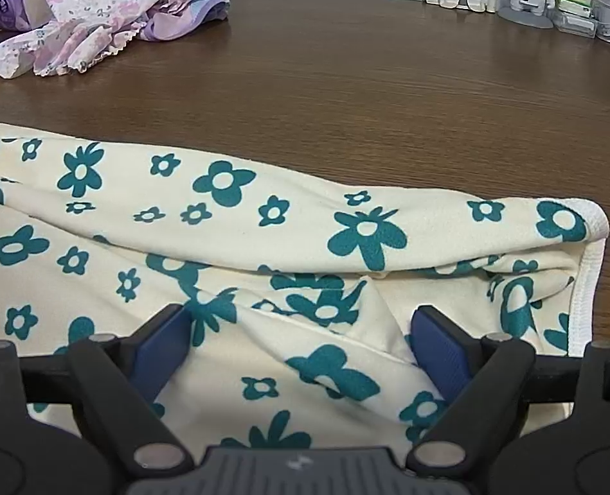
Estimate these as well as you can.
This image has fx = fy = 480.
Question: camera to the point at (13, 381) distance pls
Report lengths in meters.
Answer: 0.069 m

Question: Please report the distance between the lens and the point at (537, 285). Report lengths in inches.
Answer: 6.1 in

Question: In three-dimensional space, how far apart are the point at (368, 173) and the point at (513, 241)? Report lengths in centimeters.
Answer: 11.3 cm

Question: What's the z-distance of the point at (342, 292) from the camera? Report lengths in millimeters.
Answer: 160 mm

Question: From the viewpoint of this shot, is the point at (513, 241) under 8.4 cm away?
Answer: No

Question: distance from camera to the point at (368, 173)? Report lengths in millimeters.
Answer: 255 mm

